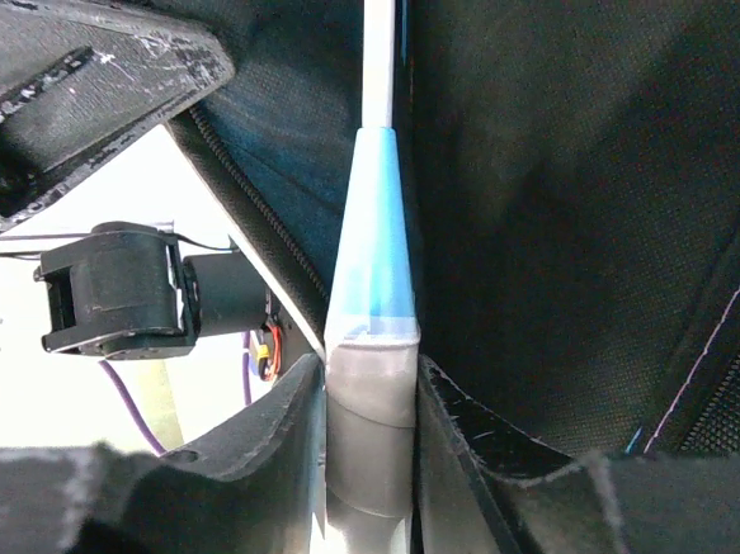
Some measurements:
- lateral move to align with the white tube at [382, 70]: Right by 0.4 cm
- TCP to the white tube at [382, 70] along tool axis: 3.6 cm
